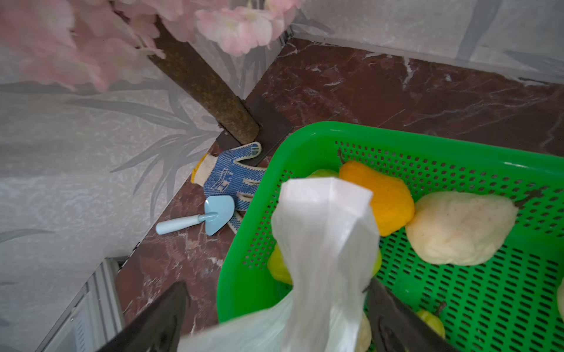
Q: teleop check: sideways distance from claw to the glove at (229, 177)?
A: 10.0 centimeters to the left.
Q: How much more must the gripper move forward for its fingers to be level with the glove at (229, 177)?
A: 30.8 centimeters.
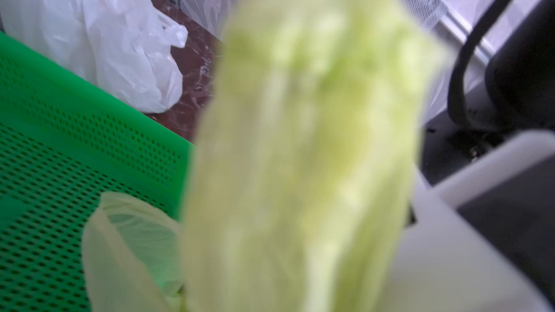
Q: teleop check: sideways distance from claw to the white bag at (102, 43)?
A: 24.1 centimeters to the left.
Q: How much more must the gripper move forward for its fingers to be level with the white bag at (102, 43)?
A: 23.8 centimeters.
